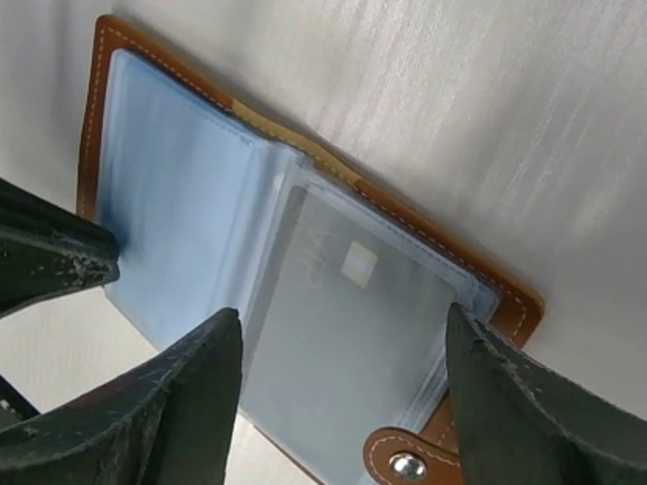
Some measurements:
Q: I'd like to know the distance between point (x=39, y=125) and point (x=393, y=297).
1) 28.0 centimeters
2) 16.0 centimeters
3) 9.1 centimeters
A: 2
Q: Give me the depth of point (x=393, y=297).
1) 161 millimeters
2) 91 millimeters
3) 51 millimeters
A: 1
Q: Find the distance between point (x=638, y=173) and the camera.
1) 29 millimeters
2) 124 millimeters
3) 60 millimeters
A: 2
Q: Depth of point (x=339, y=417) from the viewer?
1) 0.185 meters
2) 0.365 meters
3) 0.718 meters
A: 1
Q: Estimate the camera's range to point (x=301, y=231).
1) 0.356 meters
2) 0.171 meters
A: 2
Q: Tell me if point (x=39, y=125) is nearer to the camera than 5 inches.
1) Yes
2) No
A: 2
